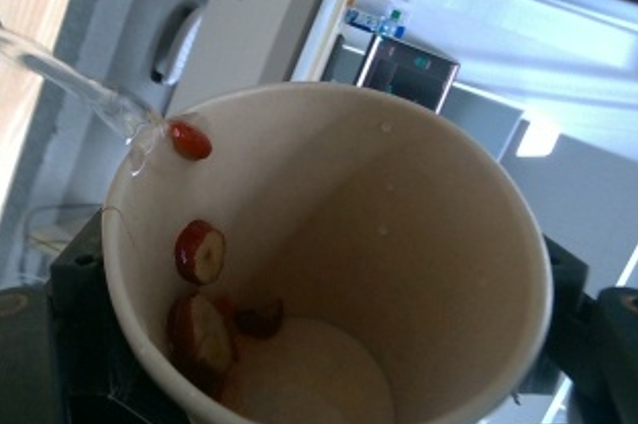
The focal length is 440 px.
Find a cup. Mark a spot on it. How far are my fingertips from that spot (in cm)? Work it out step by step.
Where the fingertips would meet: pixel (292, 211), depth: about 11.2 cm
Cup: pixel (367, 210), depth: about 12.0 cm
Forward = object depth - fingertip depth = 12.0 - 11.2 = 0.8 cm
Right of the fingertips: about 2.1 cm
Down from the fingertips: about 0.0 cm
Distance = sqrt(forward^2 + right^2 + down^2) = sqrt(0.8^2 + 2.1^2 + 0.0^2) = 2.2 cm
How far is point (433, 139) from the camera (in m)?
0.094
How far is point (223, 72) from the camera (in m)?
1.448
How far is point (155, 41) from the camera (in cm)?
186.3
